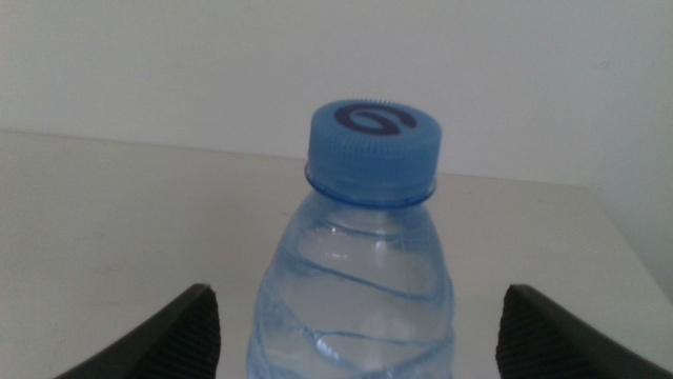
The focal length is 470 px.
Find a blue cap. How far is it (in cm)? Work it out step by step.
Pixel: (374, 137)
Endpoints: (309, 146), (437, 161)
Span in the image = sqrt((437 - 309)^2 + (161 - 146)^2) = 129 px
True span ≈ 11.8 cm
Distance from the camera = focal length * true span / span in the image = 470 * 11.8 / 129 = 43.0 cm
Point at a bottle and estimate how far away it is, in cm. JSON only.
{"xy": [349, 257], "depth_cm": 32.9}
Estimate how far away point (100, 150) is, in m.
0.432
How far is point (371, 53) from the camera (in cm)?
39.9
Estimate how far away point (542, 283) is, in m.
0.319
